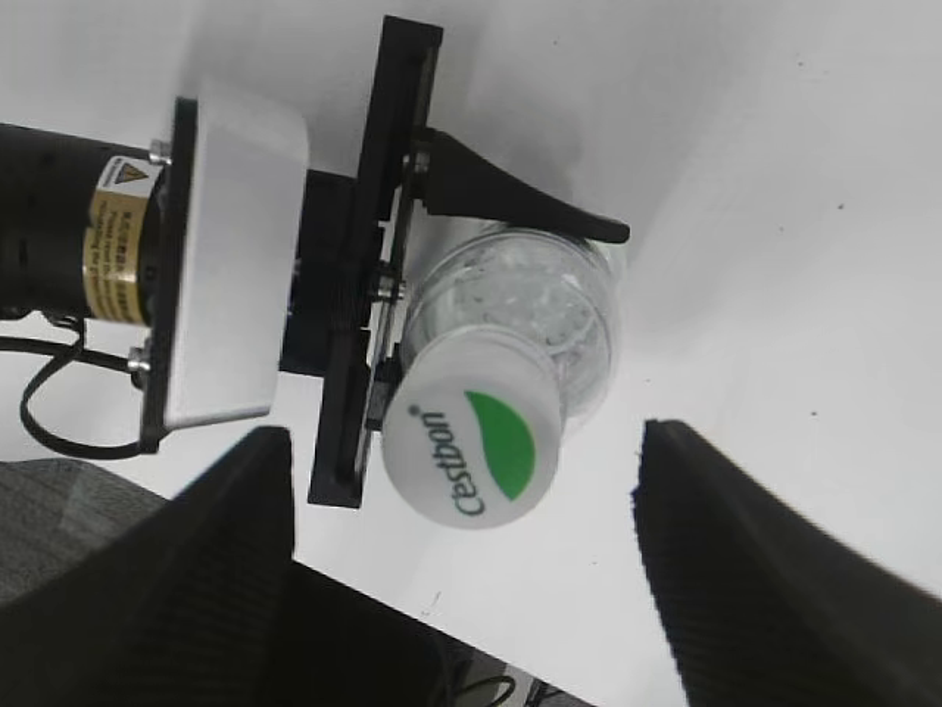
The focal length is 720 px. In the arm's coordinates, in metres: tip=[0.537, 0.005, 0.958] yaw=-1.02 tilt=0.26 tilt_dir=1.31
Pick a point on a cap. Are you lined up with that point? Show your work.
Cap: pixel (474, 444)
Spot straight below the gripper: (473, 462)
Gap right in the picture ≈ 0.001 m
Gap up in the picture ≈ 0.003 m
Picture right, in the arm's axes = (cos(yaw), sin(yaw)) = (cos(-1.02), sin(-1.02)) = (0.523, -0.852)
Picture up, in the arm's axes = (-sin(yaw), cos(yaw)) = (0.852, 0.523)
Move = gap right * picture right + gap up * picture up = 0.001 * (0.523, -0.852) + 0.003 * (0.852, 0.523) = (0.003, 0.001) m
Goal = tip + move = (0.537, 0.005) + (0.003, 0.001) = (0.540, 0.006) m
Distance to move = sqrt(0.003^2 + 0.001^2) = 0.003 m
Lined up (within 0.02 m)? 0.003 < 0.02, so yes
